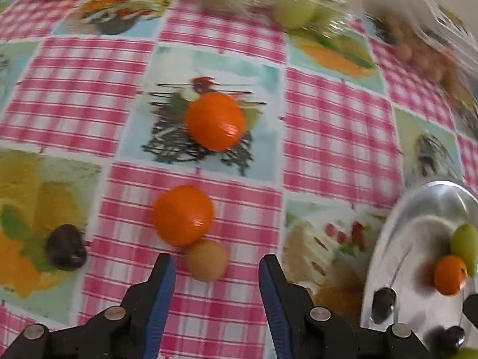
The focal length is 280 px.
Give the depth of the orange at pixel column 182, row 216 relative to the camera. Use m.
0.150 metres
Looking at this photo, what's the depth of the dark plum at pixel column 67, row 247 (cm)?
14.6 centimetres
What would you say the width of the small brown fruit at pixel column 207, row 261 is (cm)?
2.7 centimetres
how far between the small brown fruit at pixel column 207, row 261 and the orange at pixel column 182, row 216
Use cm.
3.0 centimetres
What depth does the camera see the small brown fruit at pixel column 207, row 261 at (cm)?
15.4 centimetres
